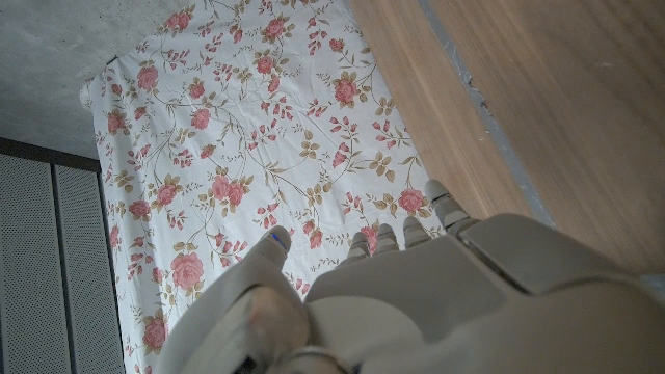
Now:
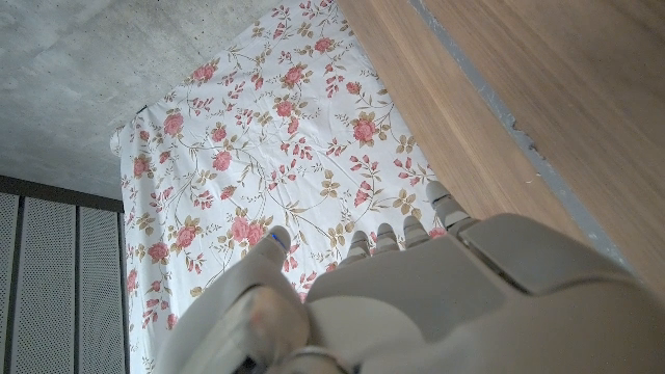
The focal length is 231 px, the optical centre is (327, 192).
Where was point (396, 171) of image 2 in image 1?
[374, 134]
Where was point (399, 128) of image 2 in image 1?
[380, 90]
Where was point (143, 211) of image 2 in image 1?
[121, 168]
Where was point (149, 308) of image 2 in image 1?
[133, 261]
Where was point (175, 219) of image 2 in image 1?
[154, 177]
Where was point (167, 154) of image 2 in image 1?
[143, 110]
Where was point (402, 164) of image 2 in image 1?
[380, 127]
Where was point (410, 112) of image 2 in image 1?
[390, 73]
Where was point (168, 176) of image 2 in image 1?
[145, 133]
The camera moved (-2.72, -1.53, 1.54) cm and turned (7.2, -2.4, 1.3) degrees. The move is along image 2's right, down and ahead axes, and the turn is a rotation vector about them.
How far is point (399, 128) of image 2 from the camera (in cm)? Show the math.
Same point in image 1: (380, 90)
Lens distortion: small, but non-square pixels can throw off triangulation
Depth by eye ≈ 54.9 cm
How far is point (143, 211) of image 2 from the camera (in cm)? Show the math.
Same point in image 1: (121, 168)
Lens distortion: small
Corrected for the turn = (121, 168) rotated by (-7.2, 2.4, -1.3) degrees = (138, 202)
Parallax in y = 202 − 211 = -9 px, too small to triangulate
Depth by eye ≈ 69.9 cm
